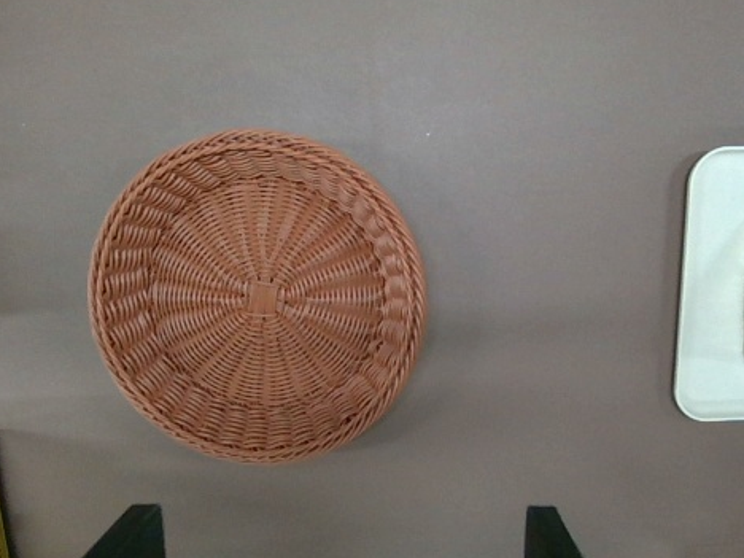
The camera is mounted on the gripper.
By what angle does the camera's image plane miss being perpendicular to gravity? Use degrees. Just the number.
7
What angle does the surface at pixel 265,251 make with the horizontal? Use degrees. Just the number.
1
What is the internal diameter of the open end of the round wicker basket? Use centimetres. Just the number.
27.4
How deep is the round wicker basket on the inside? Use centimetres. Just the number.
4.5
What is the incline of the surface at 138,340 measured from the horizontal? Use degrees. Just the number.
58
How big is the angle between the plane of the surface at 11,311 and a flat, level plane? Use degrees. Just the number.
0
